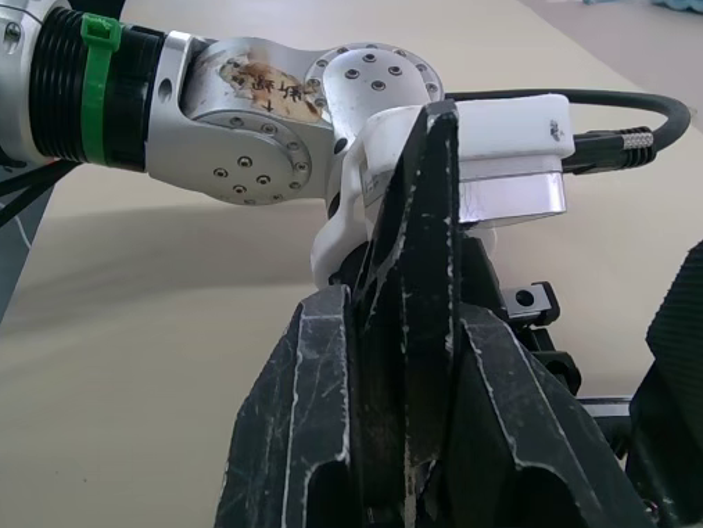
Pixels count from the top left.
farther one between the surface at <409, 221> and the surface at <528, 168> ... The surface at <528, 168>.
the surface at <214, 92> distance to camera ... 20.0 centimetres.
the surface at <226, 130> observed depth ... 20.1 centimetres.
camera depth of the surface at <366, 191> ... 14.1 centimetres.
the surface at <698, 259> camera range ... 9.3 centimetres.
